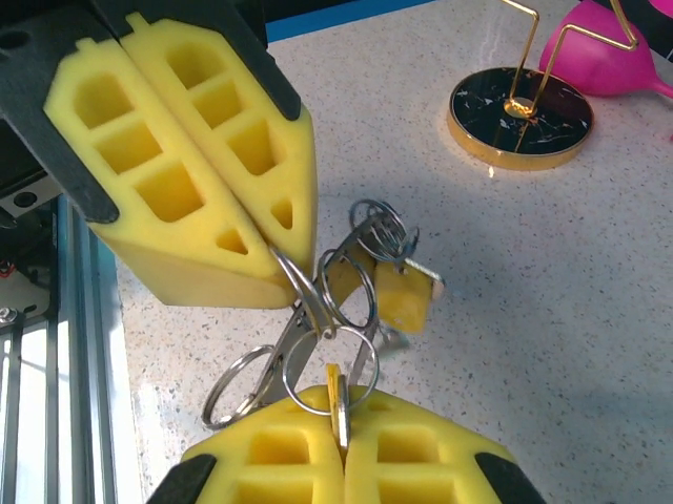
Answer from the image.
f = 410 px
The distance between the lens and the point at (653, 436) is 290 millimetres.
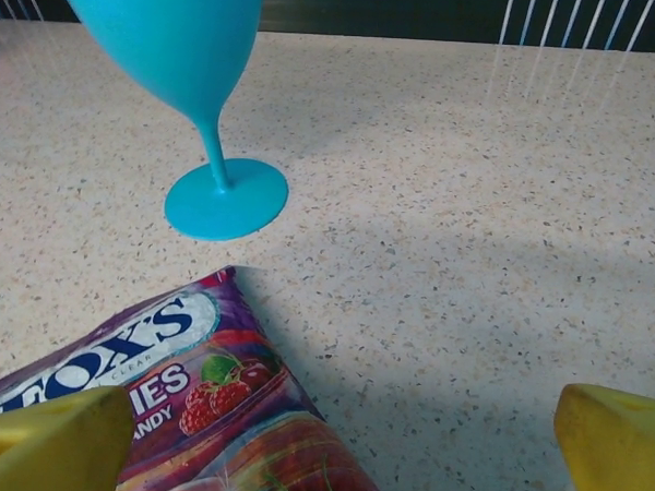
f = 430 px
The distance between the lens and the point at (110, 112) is 343 millimetres.
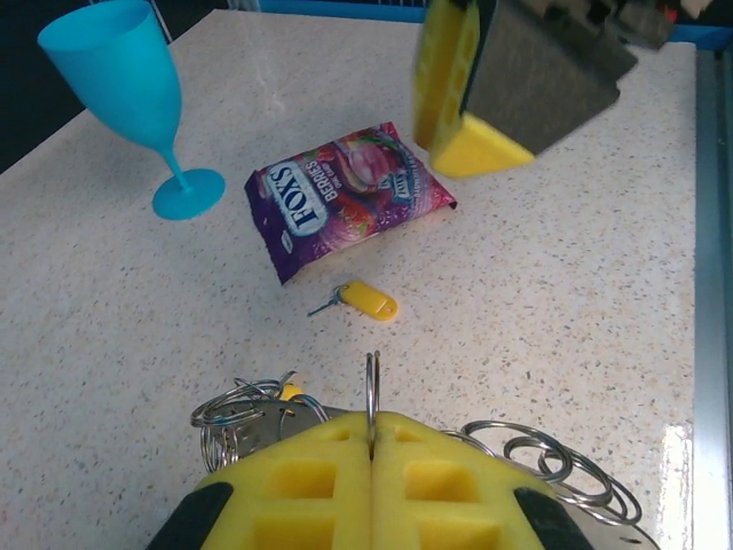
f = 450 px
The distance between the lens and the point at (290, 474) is 71 millimetres.
